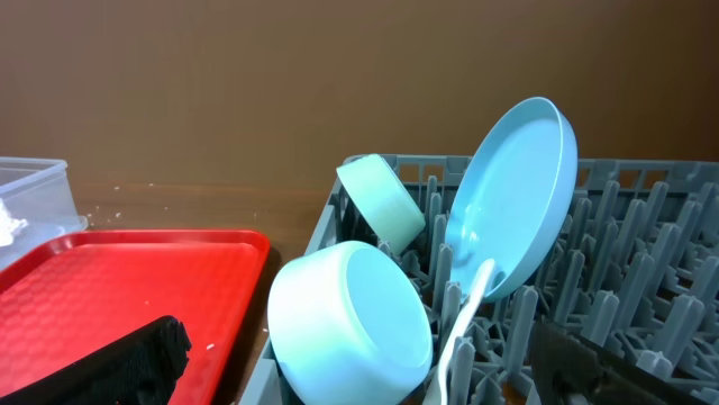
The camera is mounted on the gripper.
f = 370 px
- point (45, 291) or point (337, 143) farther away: point (337, 143)
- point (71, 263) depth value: 447 millimeters
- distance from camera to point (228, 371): 305 millimeters
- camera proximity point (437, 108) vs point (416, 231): point (416, 231)
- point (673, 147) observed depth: 552 millimeters
